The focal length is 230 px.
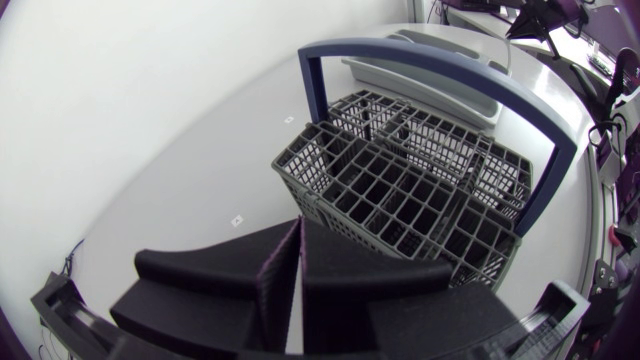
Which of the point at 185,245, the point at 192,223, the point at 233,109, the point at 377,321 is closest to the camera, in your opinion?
the point at 377,321

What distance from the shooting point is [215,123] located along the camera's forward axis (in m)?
0.65

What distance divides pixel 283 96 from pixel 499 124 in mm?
634

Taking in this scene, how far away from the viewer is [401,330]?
3.0cm

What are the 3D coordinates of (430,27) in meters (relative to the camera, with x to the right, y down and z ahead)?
(0.548, -0.621, 0.797)

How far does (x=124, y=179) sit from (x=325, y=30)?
902 mm

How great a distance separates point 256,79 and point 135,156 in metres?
0.49

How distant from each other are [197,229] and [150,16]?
617 mm

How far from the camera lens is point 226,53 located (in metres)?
0.67

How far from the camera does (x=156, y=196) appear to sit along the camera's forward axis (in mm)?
511

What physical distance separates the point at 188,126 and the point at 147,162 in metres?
0.19

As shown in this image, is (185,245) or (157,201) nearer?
(185,245)

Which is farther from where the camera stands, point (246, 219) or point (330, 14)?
point (330, 14)

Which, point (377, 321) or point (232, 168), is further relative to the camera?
point (232, 168)

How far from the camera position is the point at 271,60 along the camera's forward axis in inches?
29.16

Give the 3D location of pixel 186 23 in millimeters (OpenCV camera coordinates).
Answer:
(-388, -436, 532)

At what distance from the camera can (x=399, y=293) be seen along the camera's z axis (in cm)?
3.7

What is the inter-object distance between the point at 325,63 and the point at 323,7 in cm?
25.2

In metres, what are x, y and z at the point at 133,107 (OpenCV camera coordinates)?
(-0.531, -0.167, 0.513)

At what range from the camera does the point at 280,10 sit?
67.4 cm

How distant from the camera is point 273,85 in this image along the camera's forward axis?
0.70m

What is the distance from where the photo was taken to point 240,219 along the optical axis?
0.42 metres

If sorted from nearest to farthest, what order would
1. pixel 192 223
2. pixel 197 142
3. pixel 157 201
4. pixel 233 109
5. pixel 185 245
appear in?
pixel 185 245 → pixel 192 223 → pixel 157 201 → pixel 197 142 → pixel 233 109
